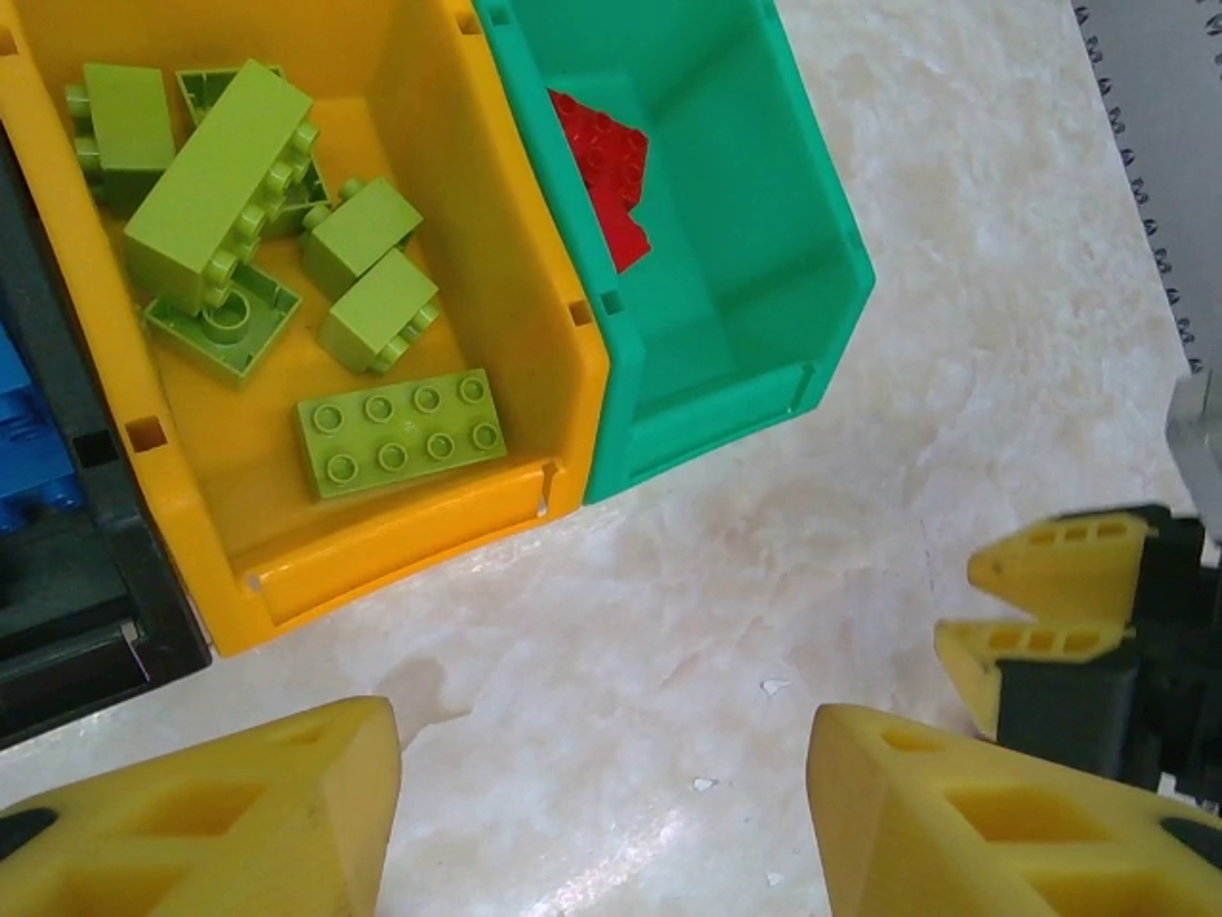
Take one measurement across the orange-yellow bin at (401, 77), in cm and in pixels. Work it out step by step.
Physical size ~ 11.9 cm
Opposite edges: (87, 338), (529, 168)
Apparent size = sqrt((529 - 87)**2 + (338 - 168)**2) = 474 px
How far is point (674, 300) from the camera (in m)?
0.327
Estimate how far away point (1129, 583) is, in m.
0.268
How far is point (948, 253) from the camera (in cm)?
42.4
